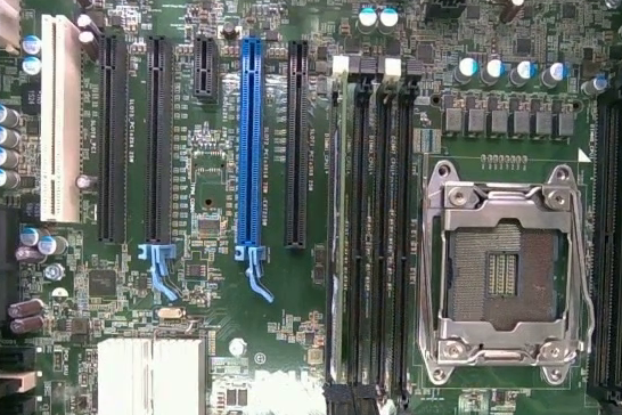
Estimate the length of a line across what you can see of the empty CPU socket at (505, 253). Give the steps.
Real span ≈ 8.4 cm
Edge pixels: (505, 182), (505, 365)
Apparent span = 365 - 182 = 183 px
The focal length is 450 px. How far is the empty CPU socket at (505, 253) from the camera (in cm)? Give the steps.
Distance from the camera = focal length · real span / apparent span = 450 · 8.4 / 183 = 20.7 cm
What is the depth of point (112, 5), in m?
0.199
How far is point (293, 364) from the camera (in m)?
0.206
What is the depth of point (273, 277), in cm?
20.5
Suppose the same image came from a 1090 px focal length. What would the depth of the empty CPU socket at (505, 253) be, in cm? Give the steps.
Distance from the camera = focal length · real span / apparent span = 1090 · 8.4 / 183 = 50.0 cm
